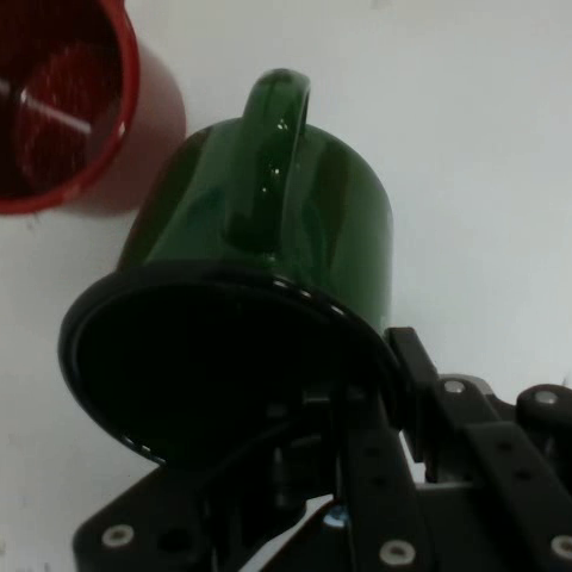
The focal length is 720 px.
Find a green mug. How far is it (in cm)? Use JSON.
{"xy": [209, 368], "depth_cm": 22.6}
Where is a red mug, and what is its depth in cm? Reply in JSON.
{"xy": [10, 95], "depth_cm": 33.4}
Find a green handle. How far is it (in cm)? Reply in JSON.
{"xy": [272, 124], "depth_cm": 15.8}
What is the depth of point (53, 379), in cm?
34.2
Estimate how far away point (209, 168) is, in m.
0.180
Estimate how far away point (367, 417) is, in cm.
14.1
